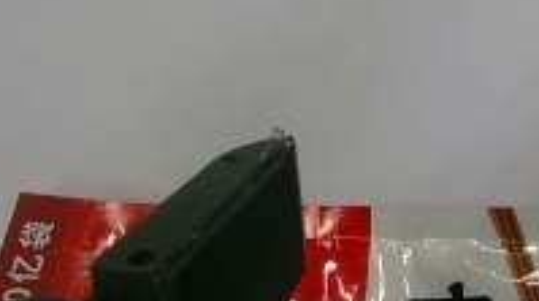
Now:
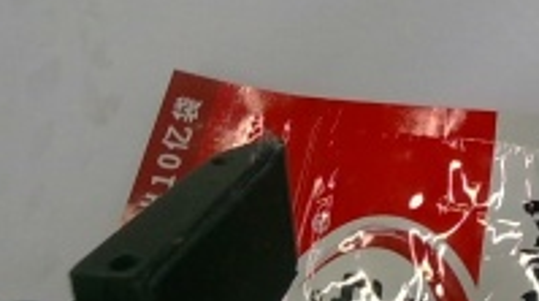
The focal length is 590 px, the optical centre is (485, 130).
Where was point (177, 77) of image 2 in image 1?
[24, 200]
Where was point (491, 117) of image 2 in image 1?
[366, 213]
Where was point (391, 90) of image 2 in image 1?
hidden
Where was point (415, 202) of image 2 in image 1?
out of view
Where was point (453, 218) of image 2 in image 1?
out of view
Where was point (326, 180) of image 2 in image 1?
hidden
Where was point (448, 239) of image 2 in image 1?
out of view
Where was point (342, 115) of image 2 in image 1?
hidden
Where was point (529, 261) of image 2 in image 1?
out of view
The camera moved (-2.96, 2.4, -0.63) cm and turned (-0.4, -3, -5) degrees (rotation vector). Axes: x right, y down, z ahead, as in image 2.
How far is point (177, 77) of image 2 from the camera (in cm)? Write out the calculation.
Match in image 1: (24, 200)
Lens distortion: too large to triangulate
Depth by eye ≈ 18.0 cm
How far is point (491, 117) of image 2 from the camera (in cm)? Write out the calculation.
Match in image 1: (366, 213)
Lens distortion: small
Corrected for the turn = (366, 213) rotated by (0.4, 3, 5) degrees = (391, 199)
Shift in x = 391 - 491 = -100 px
Pixels from centre = 391 - 485 = -94 px
Depth = (focal length · move right - pixels from centre · move ahead) / shift = (590 · (-2.96) - (-94) · (-0.63)) / (-100) = (-1746.4 - 59.22) / (-100) = -1805.62 / (-100) = 18.1 cm
